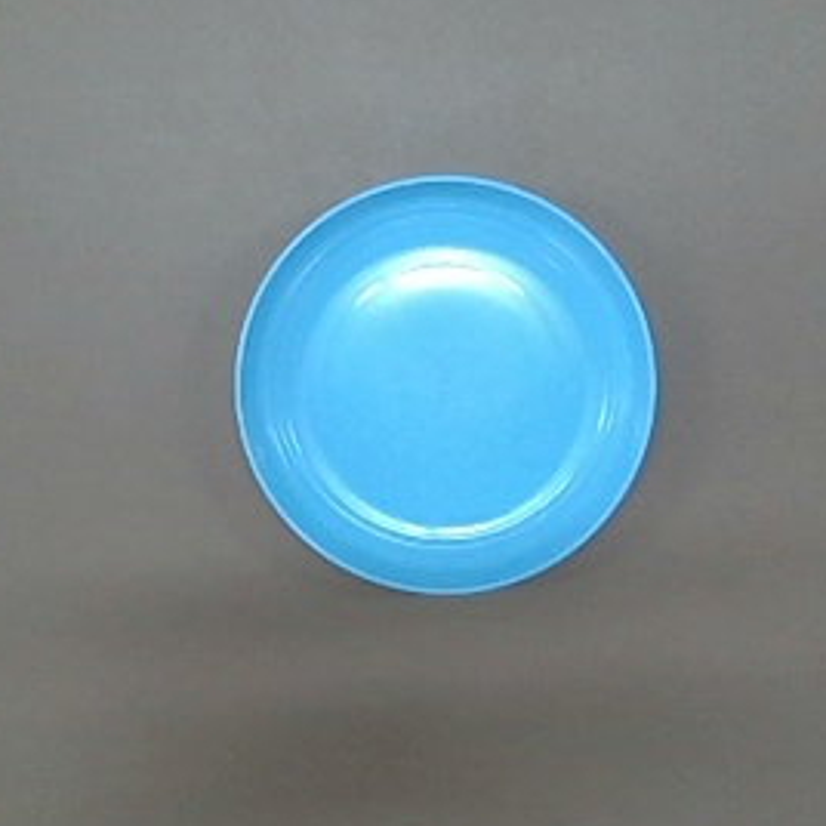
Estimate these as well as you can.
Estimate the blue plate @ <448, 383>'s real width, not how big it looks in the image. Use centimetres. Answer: 19.8 cm
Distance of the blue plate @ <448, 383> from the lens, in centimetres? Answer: 57.9 cm
